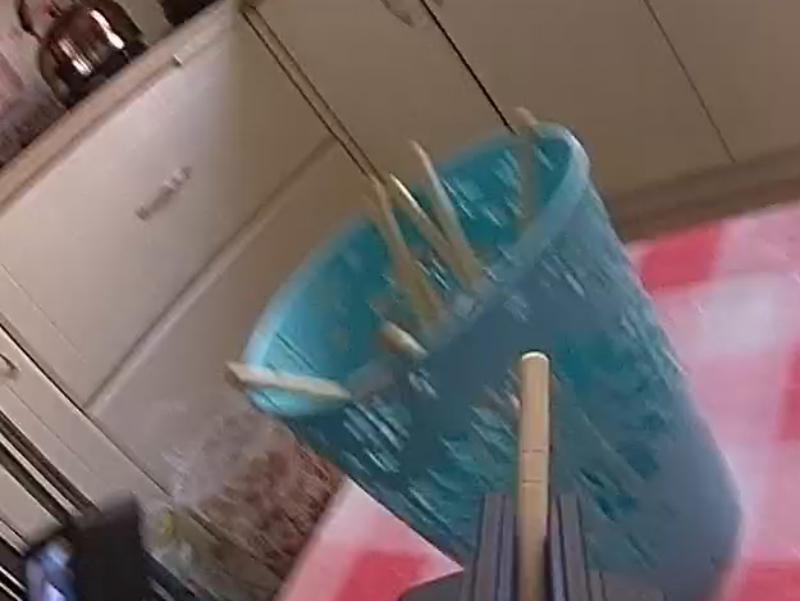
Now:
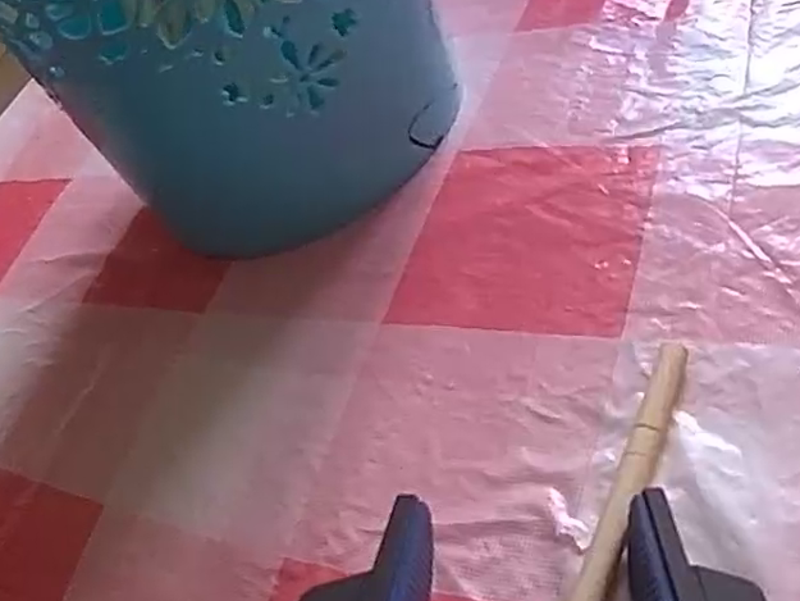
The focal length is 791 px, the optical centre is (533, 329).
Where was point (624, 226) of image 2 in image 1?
out of view
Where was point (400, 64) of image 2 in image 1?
[701, 520]
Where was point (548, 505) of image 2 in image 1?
out of view
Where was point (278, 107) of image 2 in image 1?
[625, 569]
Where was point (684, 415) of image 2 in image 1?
out of view
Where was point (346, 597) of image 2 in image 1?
on the gripper
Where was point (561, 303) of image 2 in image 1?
out of view
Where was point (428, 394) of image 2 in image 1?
out of view
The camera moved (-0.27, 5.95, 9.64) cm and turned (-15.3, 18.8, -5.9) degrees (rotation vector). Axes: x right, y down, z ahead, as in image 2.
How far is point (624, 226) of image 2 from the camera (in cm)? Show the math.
Same point in image 1: out of view, so can't triangulate
Depth ~ 17.5 cm
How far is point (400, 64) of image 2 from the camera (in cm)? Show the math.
Same point in image 1: (701, 520)
Lens distortion: too large to triangulate
Depth ~ 18.5 cm
